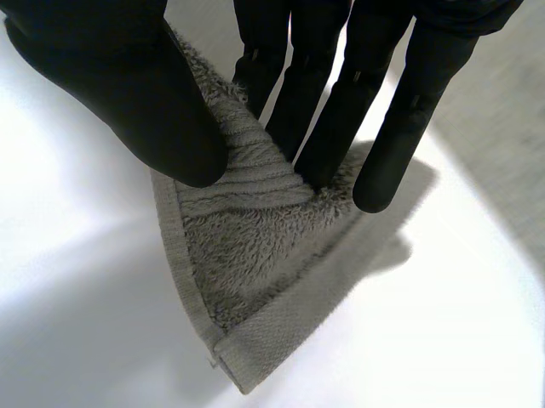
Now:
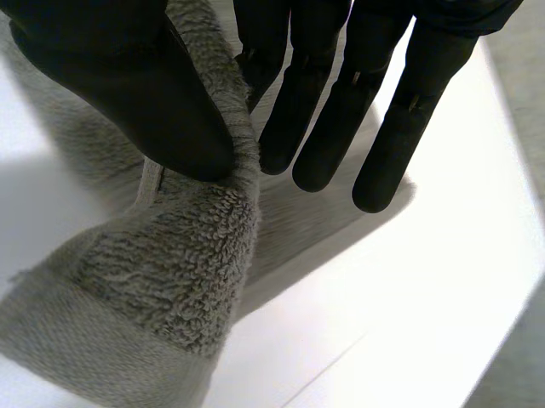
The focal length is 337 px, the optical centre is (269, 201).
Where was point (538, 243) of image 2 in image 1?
[533, 284]
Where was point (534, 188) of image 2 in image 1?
[508, 231]
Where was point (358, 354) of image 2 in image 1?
out of view
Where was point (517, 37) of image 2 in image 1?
[445, 108]
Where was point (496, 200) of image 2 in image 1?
[481, 254]
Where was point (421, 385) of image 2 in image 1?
out of view
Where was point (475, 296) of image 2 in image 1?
[500, 360]
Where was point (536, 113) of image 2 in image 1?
[484, 166]
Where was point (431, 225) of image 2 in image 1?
[435, 300]
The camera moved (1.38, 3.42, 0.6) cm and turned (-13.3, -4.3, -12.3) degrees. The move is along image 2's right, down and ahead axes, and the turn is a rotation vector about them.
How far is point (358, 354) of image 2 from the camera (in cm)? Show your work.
Same point in image 1: out of view, so can't triangulate
Estimated depth ≈ 28.4 cm
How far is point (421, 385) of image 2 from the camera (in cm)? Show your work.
Same point in image 1: out of view, so can't triangulate
Estimated depth ≈ 33.1 cm
